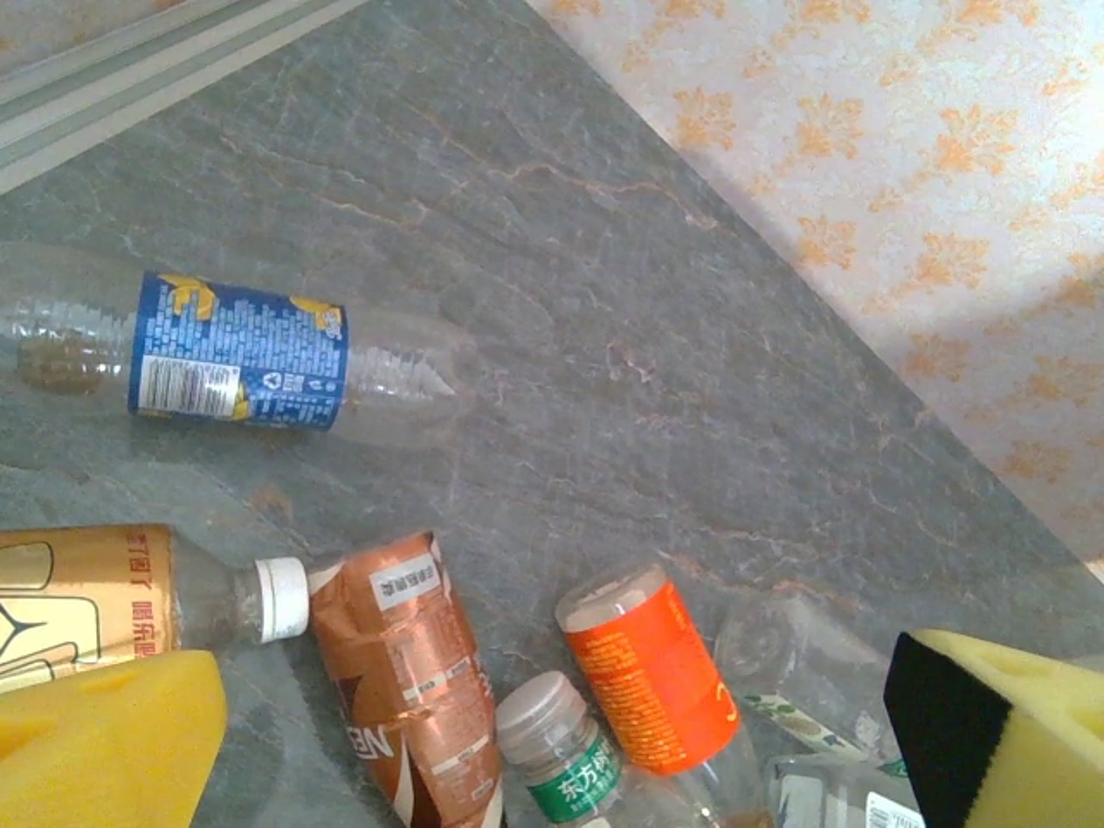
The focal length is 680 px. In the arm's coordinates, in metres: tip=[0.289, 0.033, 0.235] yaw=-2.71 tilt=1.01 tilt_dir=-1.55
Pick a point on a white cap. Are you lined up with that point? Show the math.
White cap: at (285, 599)
Going straight down, the gripper lands at: (253, 710)
Gap right in the image: about -0.003 m
Gap up in the image: about 0.036 m
Image right, in the arm's axes = (cos(yaw), sin(yaw)) = (cos(-2.71), sin(-2.71)) = (-0.908, -0.418)
Image up, in the arm's axes = (-sin(yaw), cos(yaw)) = (0.418, -0.908)
Move = gap right * image right + gap up * image up = -0.003 * (-0.908, -0.418) + 0.036 * (0.418, -0.908) = (0.018, -0.031) m
Goal = tip + move = (0.289, 0.033) + (0.018, -0.031) = (0.307, 0.002) m
Length of the move = sqrt(0.018^2 + (-0.031)^2) = 0.036 m
Lined up (within 0.02 m)? 0.036 >= 0.02, so no
